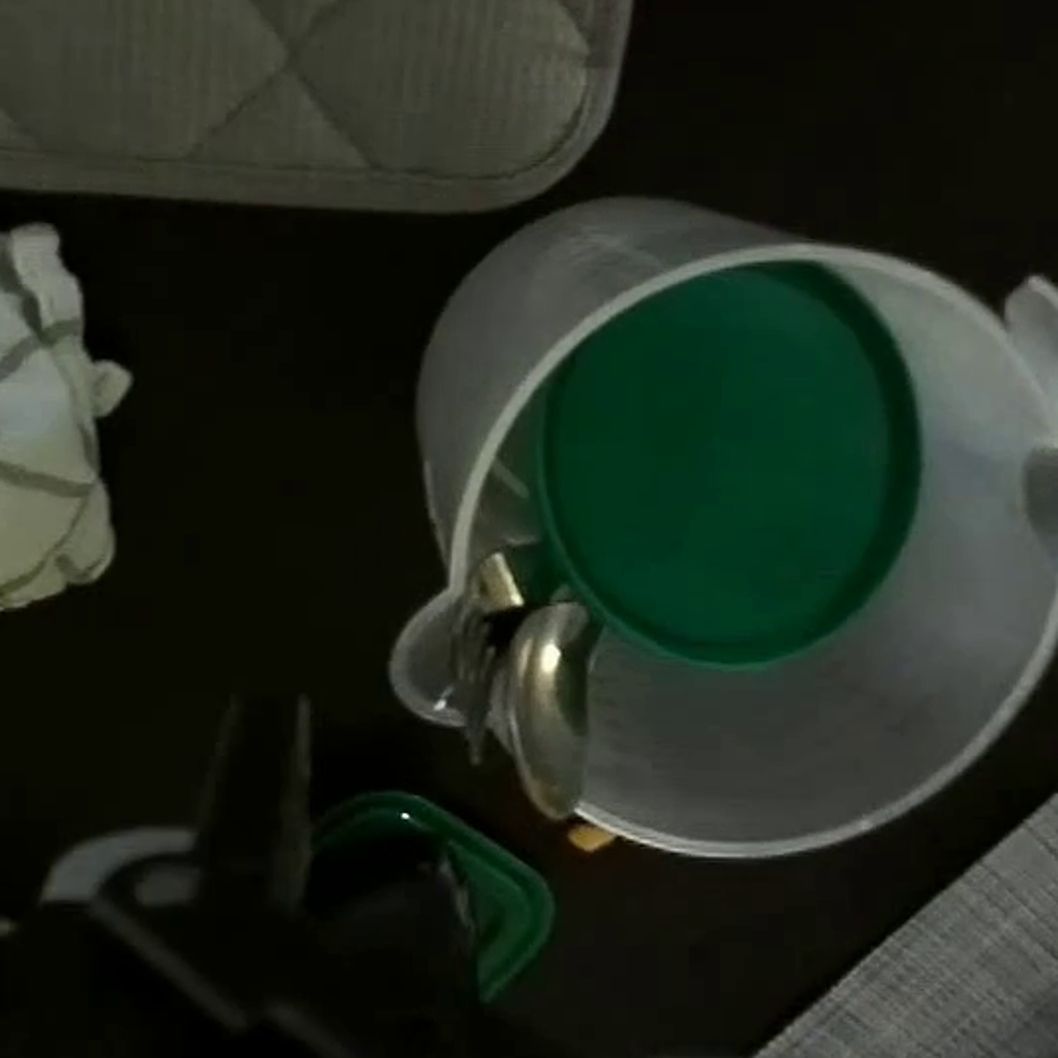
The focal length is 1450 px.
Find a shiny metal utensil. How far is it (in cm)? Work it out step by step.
Location: (539, 683)
Endpoints: (534, 804), (551, 604)
Size in pixels = sqrt((551 - 534)^2 + (804 - 604)^2) = 201 px
Actual size: about 4.0 cm
Distance from the camera = focal length * actual size / size in pixels = 1450 * 4.0 / 201 = 28.9 cm
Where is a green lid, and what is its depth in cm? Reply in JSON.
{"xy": [725, 421], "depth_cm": 29.6}
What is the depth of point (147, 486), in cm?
38.1
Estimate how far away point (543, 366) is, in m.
0.26
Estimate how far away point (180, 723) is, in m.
0.41
